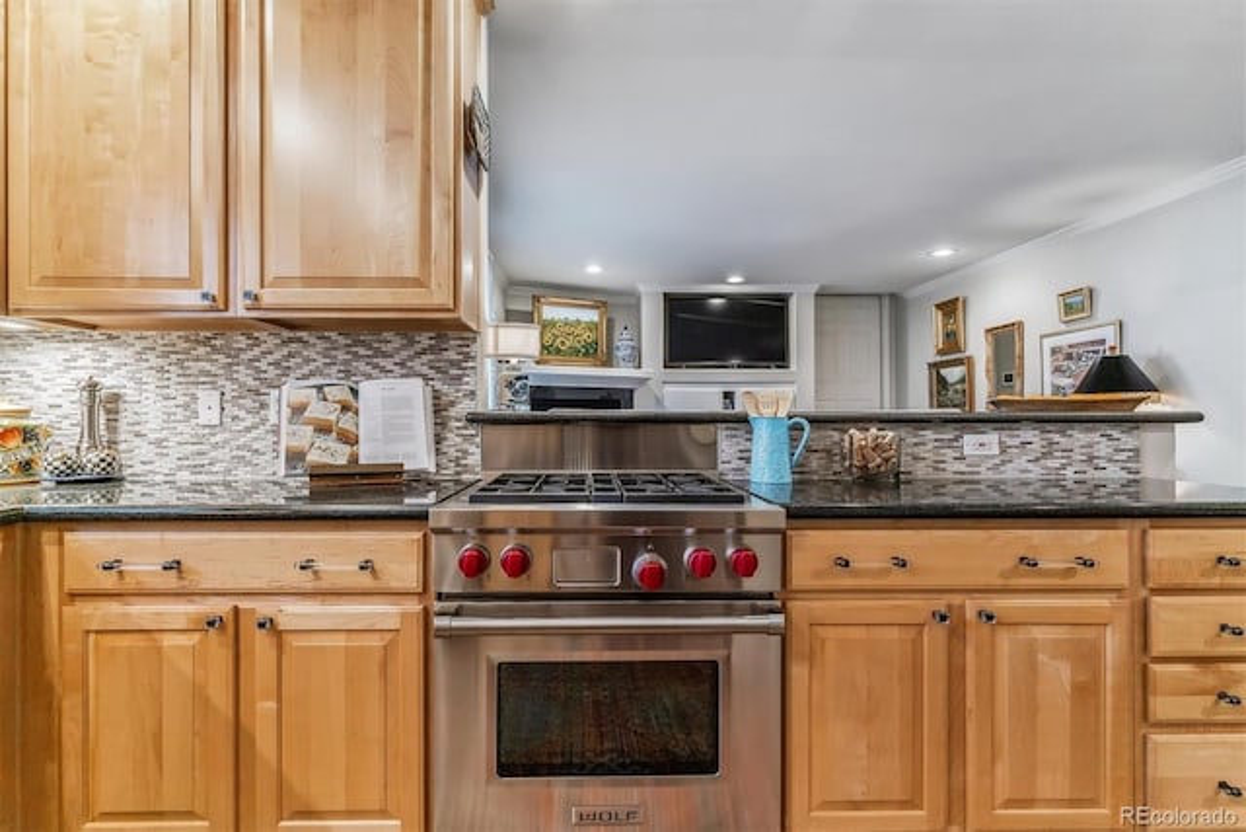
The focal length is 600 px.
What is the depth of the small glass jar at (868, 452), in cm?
183.3
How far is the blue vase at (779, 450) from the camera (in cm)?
174.3
